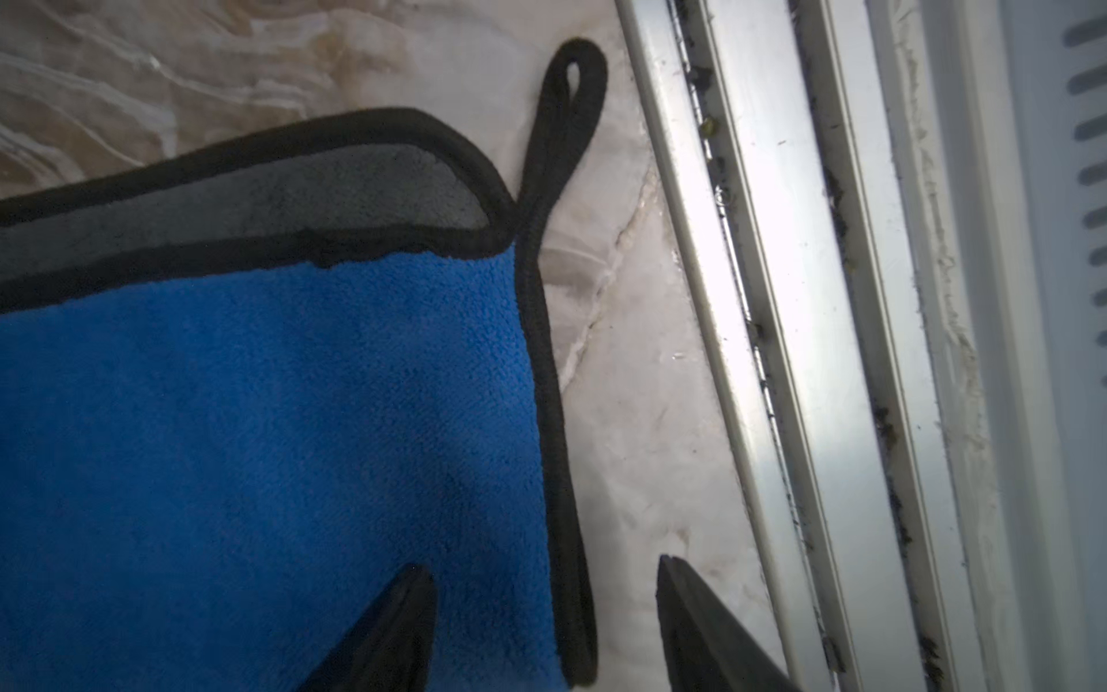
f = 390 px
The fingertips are 3.1 cm off the countertop.
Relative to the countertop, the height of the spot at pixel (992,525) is 0.0 cm.
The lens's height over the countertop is 11.7 cm.
